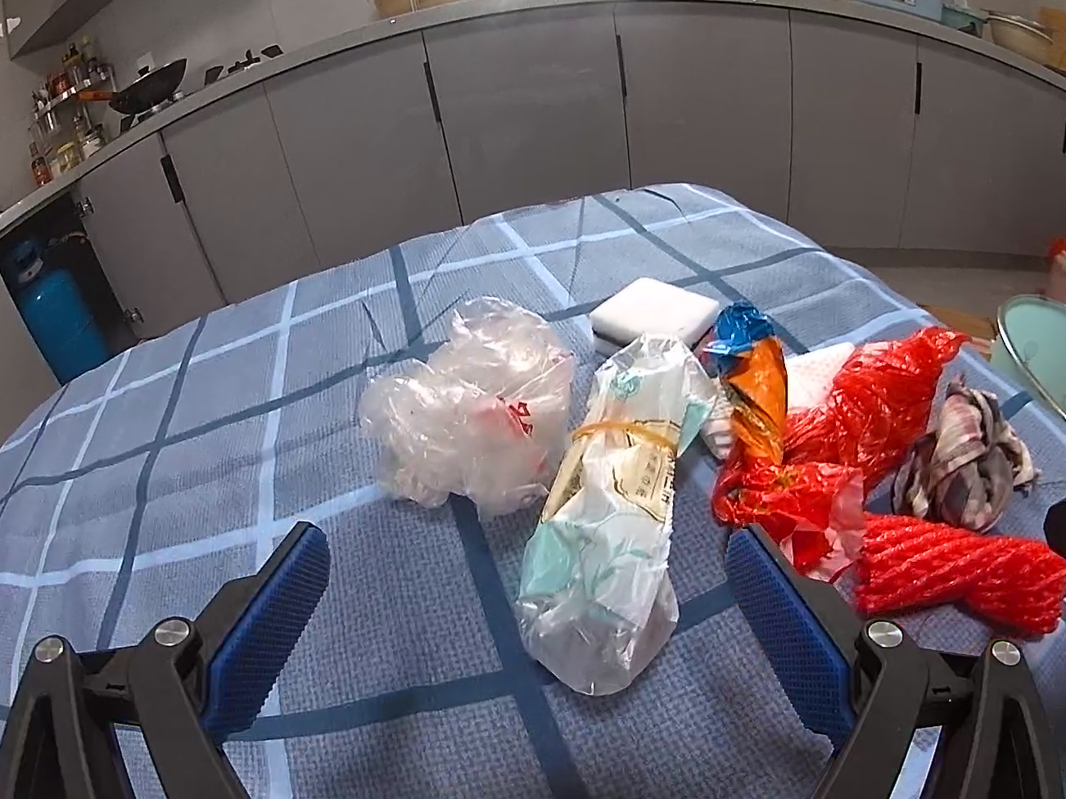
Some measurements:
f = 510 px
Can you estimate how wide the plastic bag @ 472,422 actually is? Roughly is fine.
9 cm

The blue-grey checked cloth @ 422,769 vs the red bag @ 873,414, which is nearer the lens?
the blue-grey checked cloth

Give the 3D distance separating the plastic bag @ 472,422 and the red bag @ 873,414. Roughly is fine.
17 cm

